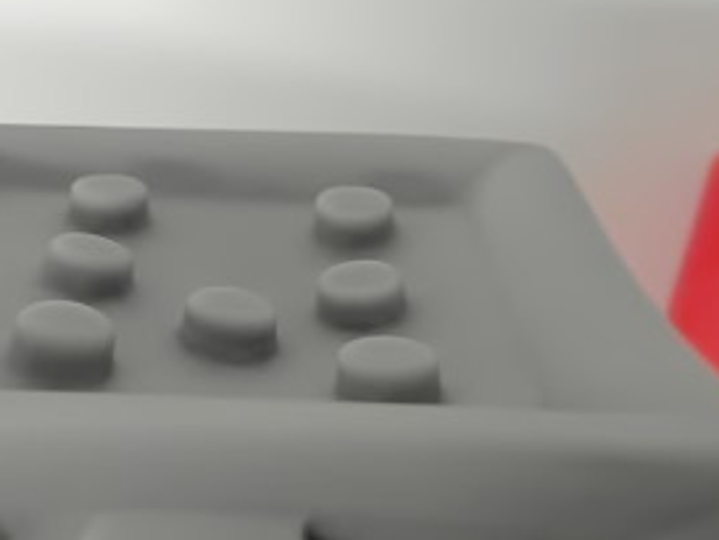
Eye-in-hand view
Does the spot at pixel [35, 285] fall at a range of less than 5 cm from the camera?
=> No.
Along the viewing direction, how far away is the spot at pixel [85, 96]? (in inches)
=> About 9.0 in.
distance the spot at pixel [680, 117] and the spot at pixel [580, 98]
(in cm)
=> About 1.8 cm.
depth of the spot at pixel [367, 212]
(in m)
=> About 0.097 m.
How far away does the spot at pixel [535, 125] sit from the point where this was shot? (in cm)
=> About 23.9 cm.
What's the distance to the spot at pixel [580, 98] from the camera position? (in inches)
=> About 9.4 in.
